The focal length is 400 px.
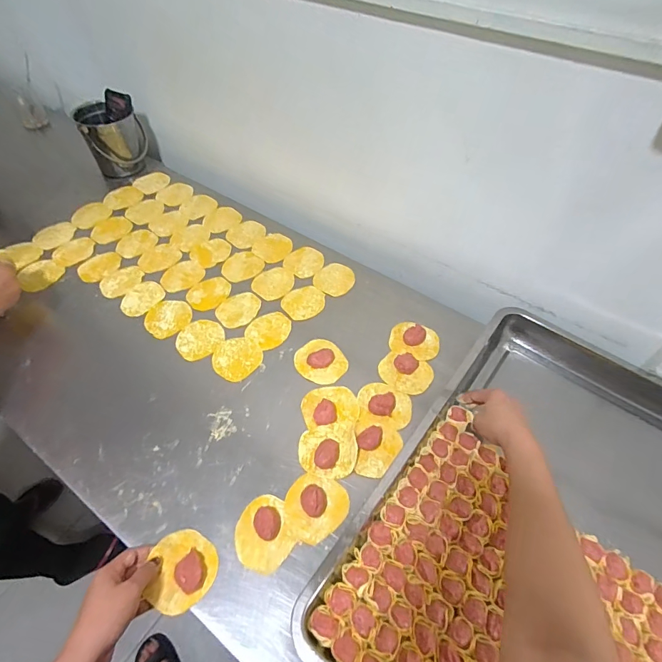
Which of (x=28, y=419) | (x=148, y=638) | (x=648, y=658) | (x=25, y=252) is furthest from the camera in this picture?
(x=148, y=638)

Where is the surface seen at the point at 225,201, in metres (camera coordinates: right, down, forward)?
(-0.268, -0.329, 1.029)

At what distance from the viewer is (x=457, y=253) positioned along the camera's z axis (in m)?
0.753

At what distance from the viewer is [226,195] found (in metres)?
1.017

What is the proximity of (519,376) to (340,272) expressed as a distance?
37.6cm

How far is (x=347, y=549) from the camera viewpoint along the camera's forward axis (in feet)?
1.575

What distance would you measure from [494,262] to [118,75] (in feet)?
3.234

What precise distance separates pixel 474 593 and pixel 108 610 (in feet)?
1.256

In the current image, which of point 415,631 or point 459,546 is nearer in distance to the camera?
point 415,631

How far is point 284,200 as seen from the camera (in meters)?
0.931

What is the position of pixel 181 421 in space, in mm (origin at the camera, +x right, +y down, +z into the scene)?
(-222, 135, 602)

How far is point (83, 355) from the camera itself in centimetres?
66.9

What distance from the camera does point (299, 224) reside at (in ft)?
3.085

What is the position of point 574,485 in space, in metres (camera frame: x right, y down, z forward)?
(0.349, 0.221, 0.580)

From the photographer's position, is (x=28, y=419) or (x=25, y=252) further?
(x=25, y=252)

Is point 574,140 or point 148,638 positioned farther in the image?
point 148,638

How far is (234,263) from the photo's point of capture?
809mm

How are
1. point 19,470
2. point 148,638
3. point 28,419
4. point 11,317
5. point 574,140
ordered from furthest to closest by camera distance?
point 19,470
point 148,638
point 11,317
point 28,419
point 574,140

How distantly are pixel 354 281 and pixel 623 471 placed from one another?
0.531 meters

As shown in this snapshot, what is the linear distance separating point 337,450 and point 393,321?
265 mm

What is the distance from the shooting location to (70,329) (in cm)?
70.2

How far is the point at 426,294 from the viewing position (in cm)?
82.2

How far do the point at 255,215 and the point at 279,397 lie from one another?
0.564m
